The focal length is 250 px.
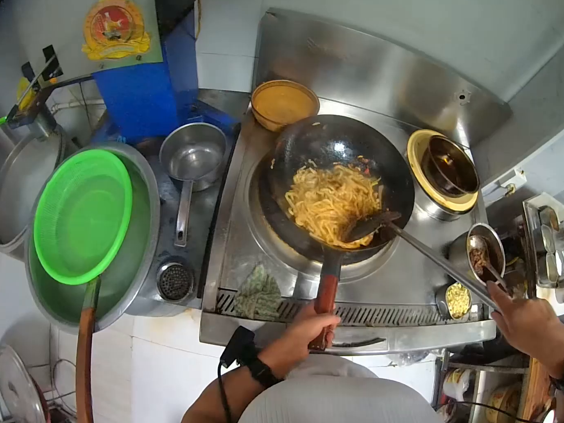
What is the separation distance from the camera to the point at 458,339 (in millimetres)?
519

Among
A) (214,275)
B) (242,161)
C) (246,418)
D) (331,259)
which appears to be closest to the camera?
(246,418)

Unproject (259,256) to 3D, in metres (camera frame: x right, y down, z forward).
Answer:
(-0.055, 0.107, 0.598)

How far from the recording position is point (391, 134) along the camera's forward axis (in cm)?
79.2

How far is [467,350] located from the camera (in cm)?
90.5

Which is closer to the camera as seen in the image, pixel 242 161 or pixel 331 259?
pixel 331 259

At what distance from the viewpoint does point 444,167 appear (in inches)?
28.03

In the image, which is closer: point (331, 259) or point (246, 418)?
point (246, 418)

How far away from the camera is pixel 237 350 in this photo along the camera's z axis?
333 mm

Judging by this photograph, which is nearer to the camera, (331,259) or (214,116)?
(331,259)

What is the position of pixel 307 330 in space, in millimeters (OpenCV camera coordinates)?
(37, 186, 362)

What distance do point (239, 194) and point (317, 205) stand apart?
21.7cm

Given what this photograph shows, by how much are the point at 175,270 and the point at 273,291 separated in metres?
0.231

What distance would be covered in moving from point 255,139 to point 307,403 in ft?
2.181

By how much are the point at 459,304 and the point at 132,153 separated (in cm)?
92.3

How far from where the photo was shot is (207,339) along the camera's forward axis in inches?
18.35

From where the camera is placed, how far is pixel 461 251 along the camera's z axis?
64.1 centimetres

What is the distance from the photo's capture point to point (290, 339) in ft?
1.148

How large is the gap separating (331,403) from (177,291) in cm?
41.4

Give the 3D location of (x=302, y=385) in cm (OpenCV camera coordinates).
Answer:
(1.8, 20.4, 24.5)

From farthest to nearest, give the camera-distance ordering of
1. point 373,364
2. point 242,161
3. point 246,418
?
point 373,364 > point 242,161 > point 246,418

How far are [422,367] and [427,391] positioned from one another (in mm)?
205

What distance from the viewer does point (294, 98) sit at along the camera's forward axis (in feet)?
2.410
